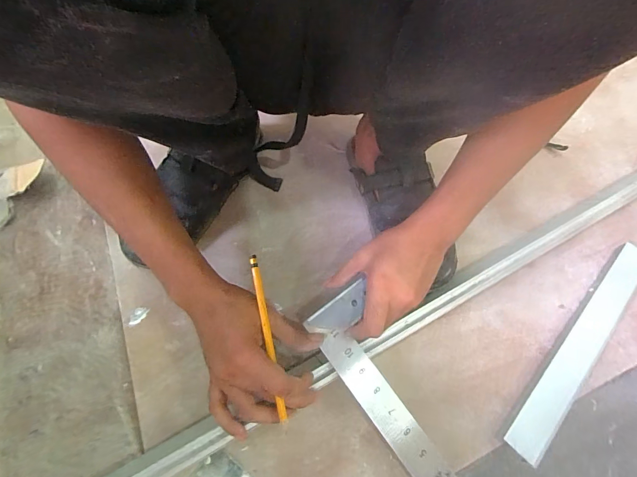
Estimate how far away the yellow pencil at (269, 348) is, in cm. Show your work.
Edges: (253, 254), (283, 422)
True size across the line of sight ~ 17.0 cm
Size in pixels = sqrt((283 - 253)**2 + (422 - 254)**2) = 171 px
Focal length ~ 340 px
Distance from the camera = focal length * true size / size in pixels = 340 * 17.0 / 171 = 33.8 cm
